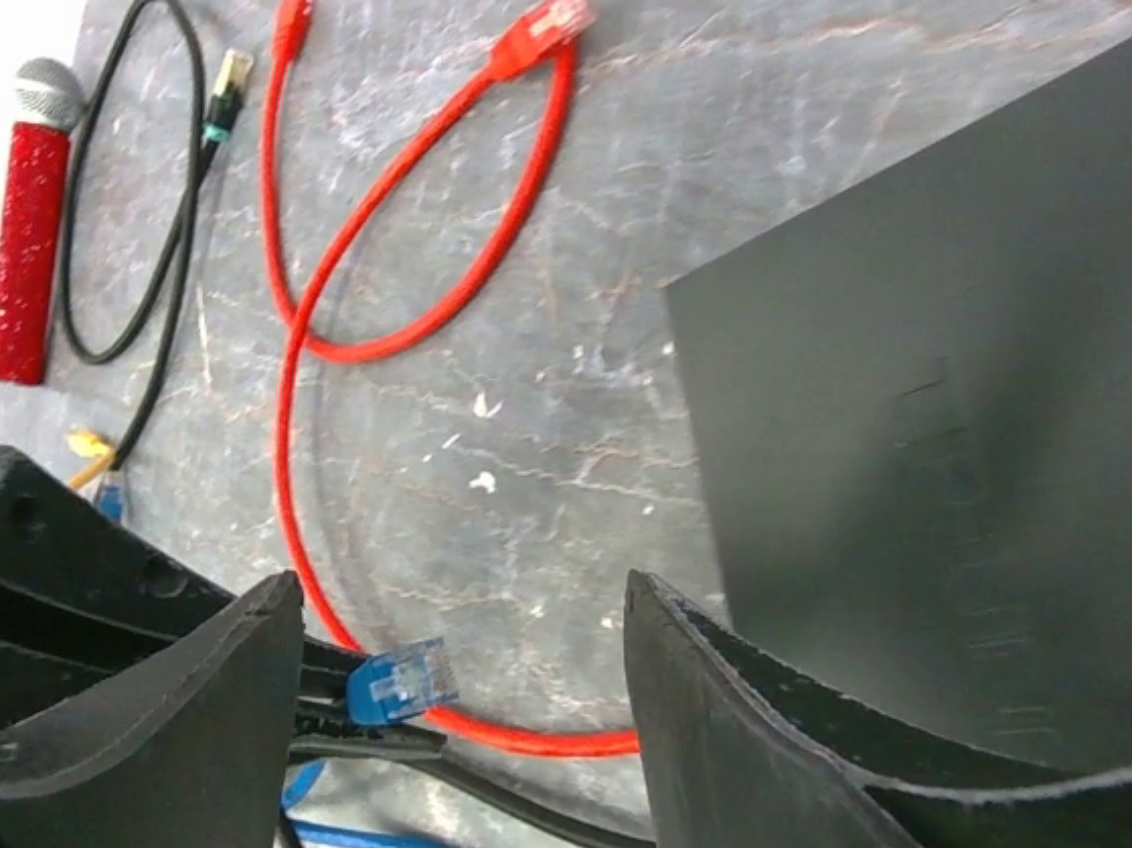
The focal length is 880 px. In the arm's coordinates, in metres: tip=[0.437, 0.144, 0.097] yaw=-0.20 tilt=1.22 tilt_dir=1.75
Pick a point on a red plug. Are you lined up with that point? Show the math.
Red plug: pixel (280, 51)
Spot straight below the gripper: (463, 589)
Gap right in the picture ≈ -0.204 m
Gap up in the picture ≈ 0.258 m
Picture right, in the arm's axes = (cos(yaw), sin(yaw)) = (cos(-0.20), sin(-0.20)) = (0.980, -0.199)
Picture up, in the arm's axes = (-sin(yaw), cos(yaw)) = (0.199, 0.980)
Move = gap right · picture right + gap up · picture up = -0.204 · (0.980, -0.199) + 0.258 · (0.199, 0.980) = (-0.149, 0.293) m
New position = tip + move = (0.437, 0.144) + (-0.149, 0.293) = (0.288, 0.437) m
Distance to move = √((-0.149)² + 0.293²) = 0.329 m
Lined up (within 0.02 m)? 0.329 ≥ 0.02, so no
